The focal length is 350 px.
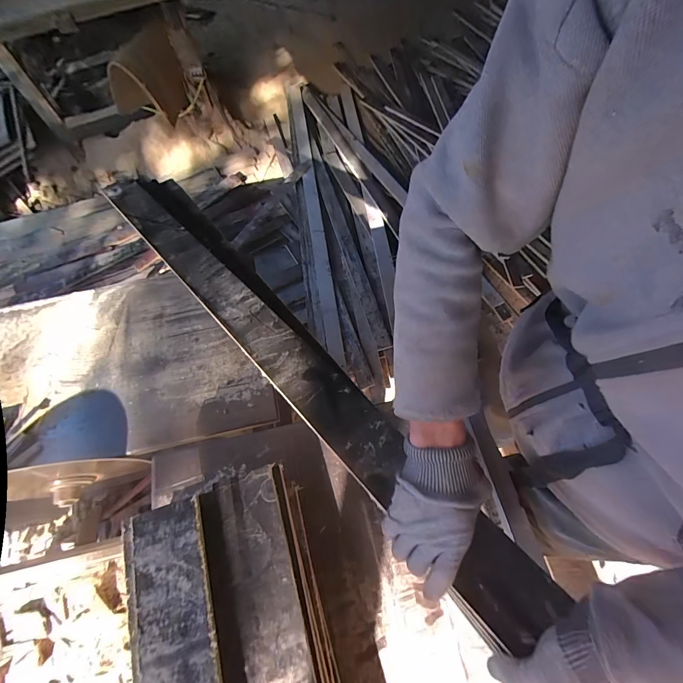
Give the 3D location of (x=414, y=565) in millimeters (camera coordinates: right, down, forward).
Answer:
(79, 241, 377)

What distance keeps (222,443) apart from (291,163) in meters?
1.845

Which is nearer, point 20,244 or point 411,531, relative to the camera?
point 411,531

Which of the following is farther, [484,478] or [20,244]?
[20,244]

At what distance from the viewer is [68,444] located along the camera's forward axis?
0.618 metres

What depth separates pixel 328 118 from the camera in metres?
2.143

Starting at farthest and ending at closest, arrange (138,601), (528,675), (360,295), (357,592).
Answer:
(360,295)
(357,592)
(138,601)
(528,675)

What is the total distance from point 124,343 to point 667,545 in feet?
2.856

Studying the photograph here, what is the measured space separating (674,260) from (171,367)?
2.366 feet

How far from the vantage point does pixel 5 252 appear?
158.1 cm

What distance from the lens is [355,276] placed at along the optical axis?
157.1cm

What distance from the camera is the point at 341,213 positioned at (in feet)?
5.780

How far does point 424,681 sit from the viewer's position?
482mm

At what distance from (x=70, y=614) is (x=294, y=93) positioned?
2618 mm

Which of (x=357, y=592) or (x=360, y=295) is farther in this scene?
(x=360, y=295)

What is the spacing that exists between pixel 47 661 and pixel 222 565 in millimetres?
368

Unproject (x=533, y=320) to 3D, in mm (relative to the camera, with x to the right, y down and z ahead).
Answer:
(252, -27, 459)

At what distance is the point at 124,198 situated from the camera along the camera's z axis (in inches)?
35.10

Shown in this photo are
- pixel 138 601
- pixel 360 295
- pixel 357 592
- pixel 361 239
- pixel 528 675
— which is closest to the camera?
pixel 528 675

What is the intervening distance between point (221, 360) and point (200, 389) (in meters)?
0.068

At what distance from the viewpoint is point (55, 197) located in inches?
73.14

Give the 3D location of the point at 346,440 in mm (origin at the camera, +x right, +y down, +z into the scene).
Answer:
(7, 134, 475)

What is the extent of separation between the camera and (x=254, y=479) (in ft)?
1.640
